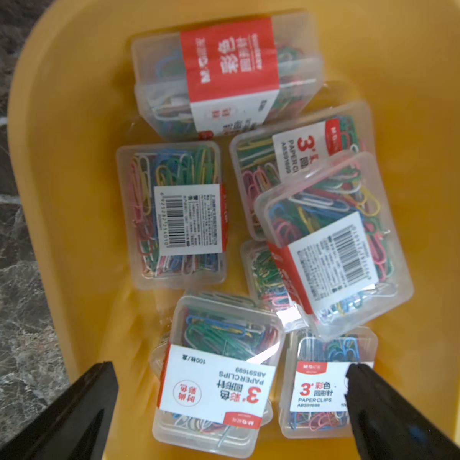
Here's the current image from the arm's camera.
**Give the distance from the end effector fingertips to the yellow tray at 413,56.**
approx. 0.133 meters

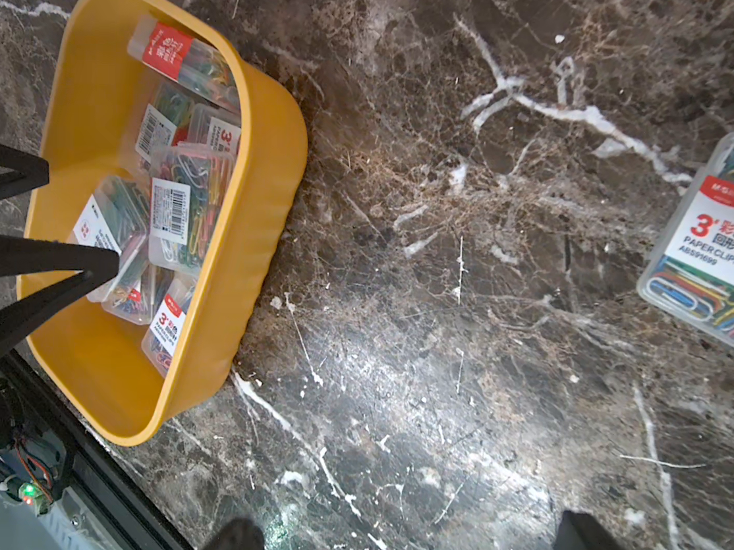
**Give the distance from the end effector fingertips to the yellow storage box at 84,345.**
approx. 0.335 meters

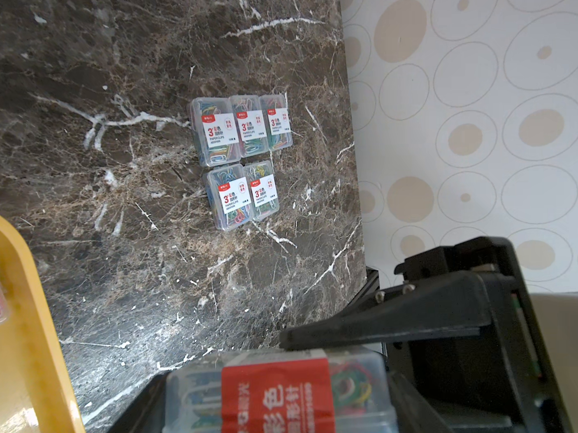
**Give the distance from the end effector fingertips to the marble at 43,84.**
approx. 0.277 meters

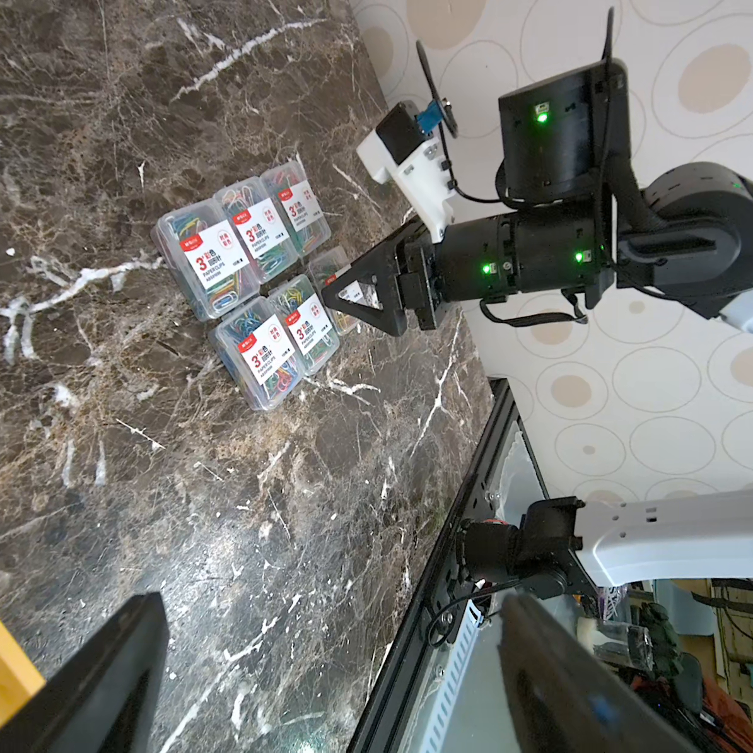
**Give the distance from the end effector fingertips to the storage box at 199,244.**
approx. 0.249 meters

